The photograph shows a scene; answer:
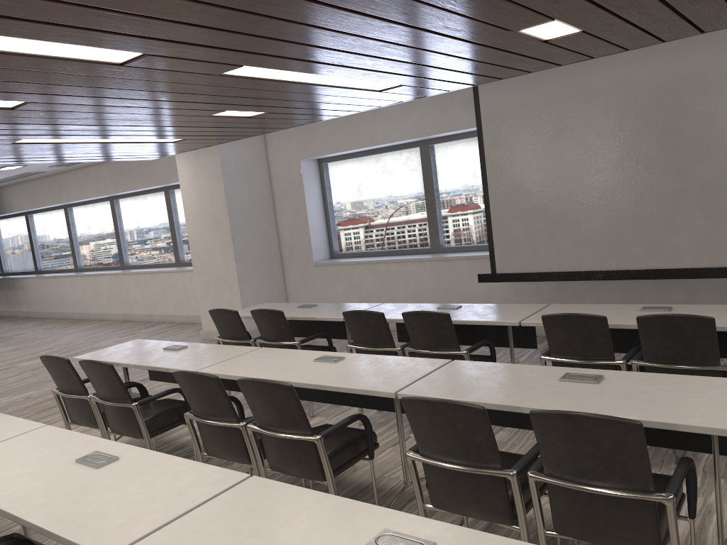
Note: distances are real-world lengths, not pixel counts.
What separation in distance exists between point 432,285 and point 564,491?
539 centimetres

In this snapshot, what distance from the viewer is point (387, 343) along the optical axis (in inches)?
178

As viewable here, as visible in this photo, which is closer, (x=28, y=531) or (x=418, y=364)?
(x=28, y=531)

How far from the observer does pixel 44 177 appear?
41.7ft

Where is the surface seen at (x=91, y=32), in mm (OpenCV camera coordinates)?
(-1012, -896, 2345)

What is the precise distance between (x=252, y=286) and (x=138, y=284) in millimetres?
3740

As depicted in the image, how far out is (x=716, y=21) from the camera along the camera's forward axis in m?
3.55

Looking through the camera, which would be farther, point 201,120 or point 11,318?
point 11,318

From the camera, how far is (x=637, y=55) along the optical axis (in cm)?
529

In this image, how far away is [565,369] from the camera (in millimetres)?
3073

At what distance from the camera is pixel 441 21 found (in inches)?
111

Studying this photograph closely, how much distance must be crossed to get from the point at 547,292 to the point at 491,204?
4.05 ft

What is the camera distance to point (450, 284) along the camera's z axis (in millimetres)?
7483

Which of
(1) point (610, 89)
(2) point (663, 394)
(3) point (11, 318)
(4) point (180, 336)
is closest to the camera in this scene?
(2) point (663, 394)

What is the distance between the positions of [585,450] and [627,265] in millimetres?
3887

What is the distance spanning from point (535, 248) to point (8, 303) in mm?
13129

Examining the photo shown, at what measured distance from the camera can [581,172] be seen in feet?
18.8

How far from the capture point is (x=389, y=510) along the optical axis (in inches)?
75.3

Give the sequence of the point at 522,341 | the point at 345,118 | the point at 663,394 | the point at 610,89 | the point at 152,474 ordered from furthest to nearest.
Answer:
the point at 345,118
the point at 610,89
the point at 522,341
the point at 663,394
the point at 152,474

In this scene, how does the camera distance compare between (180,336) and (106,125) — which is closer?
(106,125)

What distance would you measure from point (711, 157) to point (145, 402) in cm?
468

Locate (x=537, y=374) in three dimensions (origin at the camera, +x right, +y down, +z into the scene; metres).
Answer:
(0.84, 0.49, 3.05)

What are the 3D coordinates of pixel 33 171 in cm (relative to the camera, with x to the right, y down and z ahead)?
(-597, -183, 1138)
